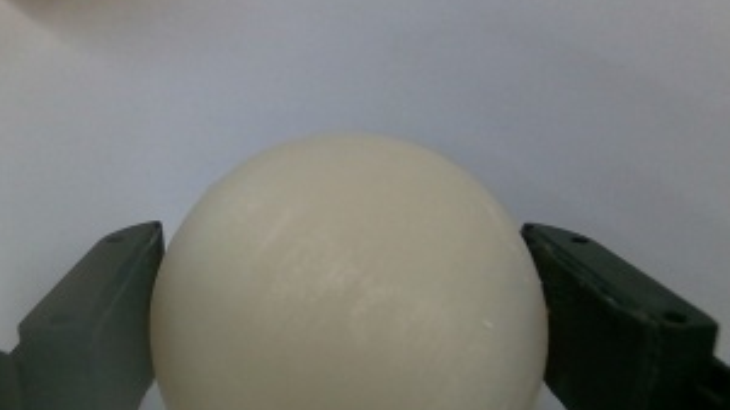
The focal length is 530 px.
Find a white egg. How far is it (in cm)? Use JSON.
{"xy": [350, 309], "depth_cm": 7.2}
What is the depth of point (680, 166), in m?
0.14
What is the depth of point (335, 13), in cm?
17.1
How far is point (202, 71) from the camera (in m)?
0.17
